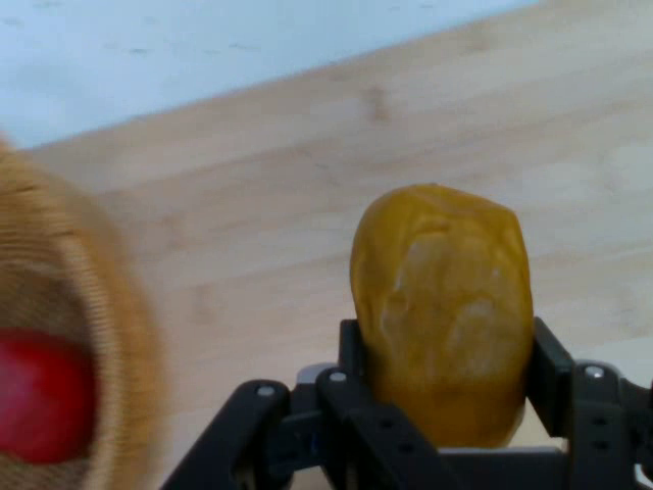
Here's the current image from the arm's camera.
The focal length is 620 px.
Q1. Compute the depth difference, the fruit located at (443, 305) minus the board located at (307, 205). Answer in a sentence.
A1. My estimate is -221mm.

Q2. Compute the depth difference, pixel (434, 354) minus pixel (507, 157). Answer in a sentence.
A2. My estimate is -198mm.

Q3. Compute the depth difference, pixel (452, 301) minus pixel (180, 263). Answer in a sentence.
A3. My estimate is -234mm.

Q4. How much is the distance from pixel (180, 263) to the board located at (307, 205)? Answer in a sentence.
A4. I'd say 89mm.

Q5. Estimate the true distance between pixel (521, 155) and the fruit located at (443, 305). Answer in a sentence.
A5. My estimate is 222mm.

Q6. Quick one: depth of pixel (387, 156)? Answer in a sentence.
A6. It's about 368mm away.

